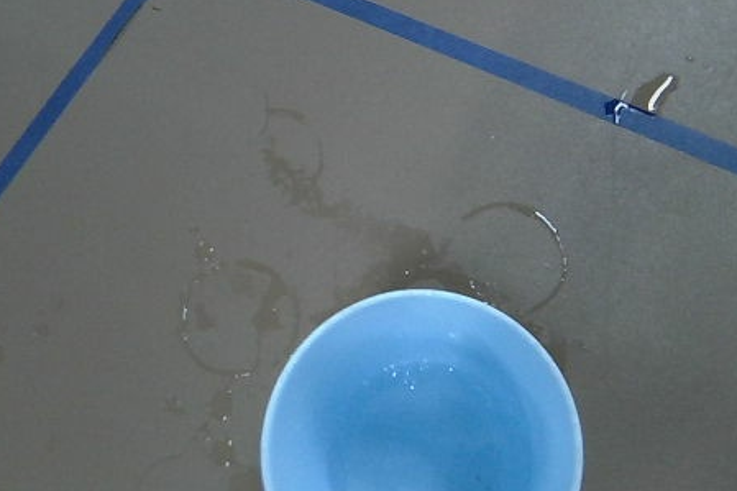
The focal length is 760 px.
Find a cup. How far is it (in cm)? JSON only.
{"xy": [424, 435], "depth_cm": 25.5}
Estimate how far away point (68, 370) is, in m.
0.292
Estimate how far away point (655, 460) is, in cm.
25.0
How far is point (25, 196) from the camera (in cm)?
32.0
